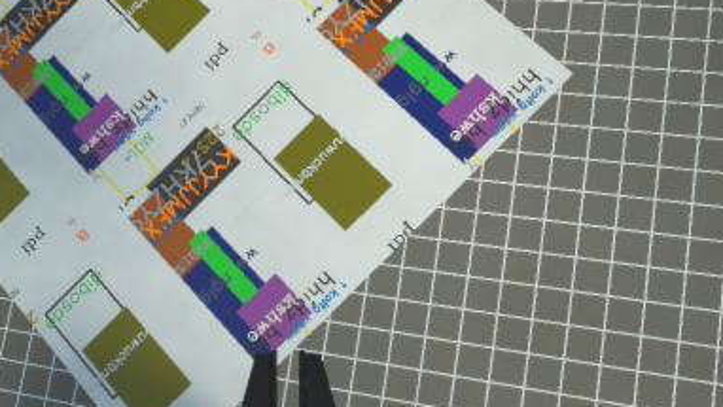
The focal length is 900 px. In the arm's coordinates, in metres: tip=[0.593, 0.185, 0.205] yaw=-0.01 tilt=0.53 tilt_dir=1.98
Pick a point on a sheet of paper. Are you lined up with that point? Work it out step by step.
Sheet of paper: pixel (156, 69)
Spot straight below the gripper: (398, 386)
Error right in the image: about -0.094 m
Error up in the image: about 0.125 m
Image right, in the arm's axes = (cos(yaw), sin(yaw)) = (cos(-0.01), sin(-0.01)) = (1.000, -0.010)
Image up, in the arm's axes = (-sin(yaw), cos(yaw)) = (0.010, 1.000)
Move = error right * image right + error up * image up = -0.094 * (1.000, -0.010) + 0.125 * (0.010, 1.000) = (-0.093, 0.126) m
Target = tip + move = (0.593, 0.185) + (-0.093, 0.126) = (0.500, 0.311) m
Distance to move = sqrt((-0.093)^2 + 0.126^2) = 0.157 m
Lined up (within 0.02 m)? 0.157 >= 0.02, so no
